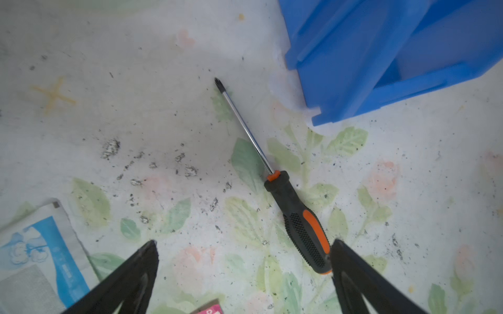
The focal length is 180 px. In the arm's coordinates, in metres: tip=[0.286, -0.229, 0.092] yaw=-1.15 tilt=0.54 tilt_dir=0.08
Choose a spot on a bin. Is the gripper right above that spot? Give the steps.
Bin: pixel (354, 68)
Spot straight below the gripper: (229, 213)
Gap right in the picture ≈ 0.070 m
Gap up in the picture ≈ 0.100 m
Picture right, in the arm's axes = (cos(yaw), sin(yaw)) = (cos(-1.15), sin(-1.15)) = (0.408, -0.913)
Picture up, in the arm's axes = (-sin(yaw), cos(yaw)) = (0.913, 0.408)
Move = gap right · picture right + gap up · picture up = 0.070 · (0.408, -0.913) + 0.100 · (0.913, 0.408) = (0.120, -0.023) m
New position = tip + move = (0.286, -0.229) + (0.120, -0.023) = (0.406, -0.252) m
Distance to move = √(0.120² + (-0.023)²) = 0.122 m
Lined up (within 0.02 m)? 0.122 ≥ 0.02, so no
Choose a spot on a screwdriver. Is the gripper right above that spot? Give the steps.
Screwdriver: pixel (296, 217)
Spot straight below the gripper: (229, 213)
Gap right in the picture ≈ 0.056 m
Gap up in the picture ≈ 0.000 m
Picture right, in the arm's axes = (cos(yaw), sin(yaw)) = (cos(-1.15), sin(-1.15)) = (0.408, -0.913)
Picture up, in the arm's axes = (-sin(yaw), cos(yaw)) = (0.913, 0.408)
Move = gap right · picture right + gap up · picture up = 0.056 · (0.408, -0.913) + 0.000 · (0.913, 0.408) = (0.023, -0.051) m
New position = tip + move = (0.286, -0.229) + (0.023, -0.051) = (0.309, -0.280) m
Distance to move = √(0.023² + (-0.051)²) = 0.056 m
Lined up (within 0.02 m)? 0.056 ≥ 0.02, so no
